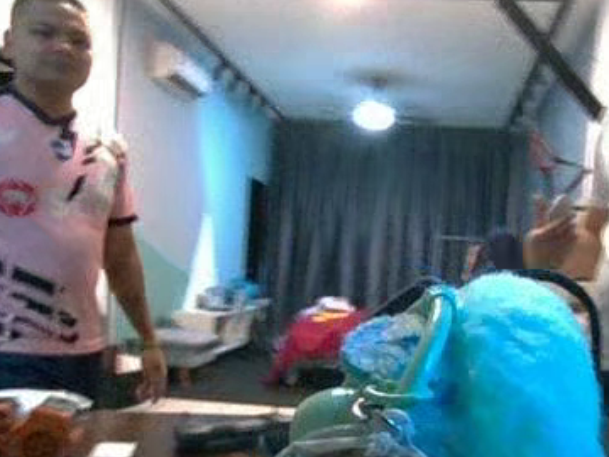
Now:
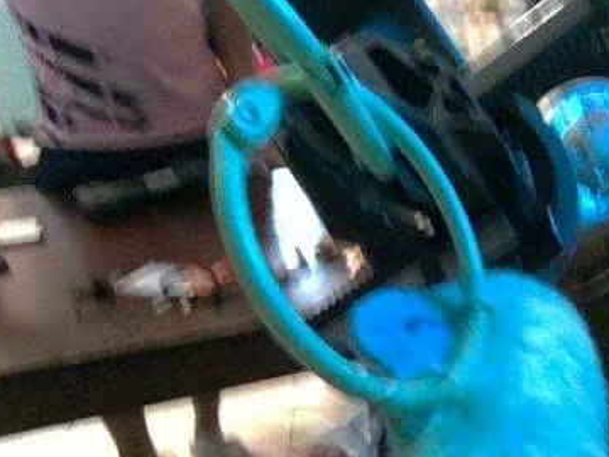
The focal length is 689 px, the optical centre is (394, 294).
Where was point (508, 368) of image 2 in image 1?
moved
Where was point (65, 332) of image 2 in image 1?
out of view
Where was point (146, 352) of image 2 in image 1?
out of view
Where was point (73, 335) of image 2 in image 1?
out of view
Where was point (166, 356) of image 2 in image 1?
out of view
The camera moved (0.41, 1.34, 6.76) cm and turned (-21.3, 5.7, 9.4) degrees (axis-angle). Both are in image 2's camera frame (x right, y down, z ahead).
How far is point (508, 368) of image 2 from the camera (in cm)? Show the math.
Same point in image 1: it moved, so can't triangulate
Depth ≈ 7.6 cm
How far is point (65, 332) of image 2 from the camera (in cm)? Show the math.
Same point in image 1: out of view, so can't triangulate
Depth ≈ 58.6 cm
